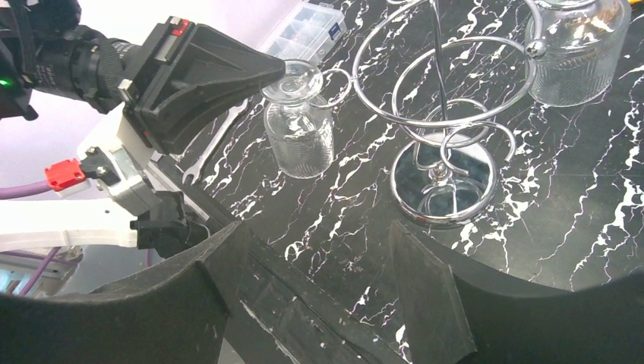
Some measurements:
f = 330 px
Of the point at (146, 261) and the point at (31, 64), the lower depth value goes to the point at (31, 64).
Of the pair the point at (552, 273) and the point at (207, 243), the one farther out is the point at (552, 273).
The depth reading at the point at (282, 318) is 19 in.
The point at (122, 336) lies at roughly 2 in from the camera.
